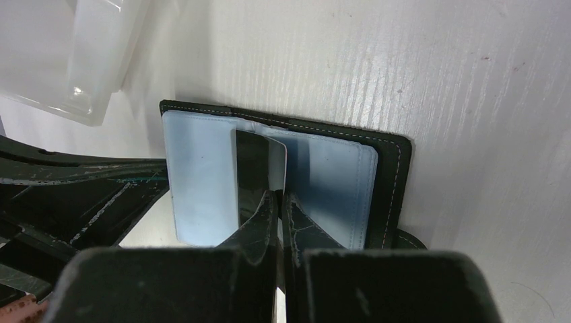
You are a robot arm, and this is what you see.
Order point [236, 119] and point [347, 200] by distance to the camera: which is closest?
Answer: Going with point [347, 200].
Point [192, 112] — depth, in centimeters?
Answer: The camera is 18.1 cm from point [192, 112].
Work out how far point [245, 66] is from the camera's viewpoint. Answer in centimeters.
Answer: Depth: 15.8 cm.
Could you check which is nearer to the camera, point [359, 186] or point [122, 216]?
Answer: I'd say point [359, 186].
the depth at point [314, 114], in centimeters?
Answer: 13.9 cm or so.
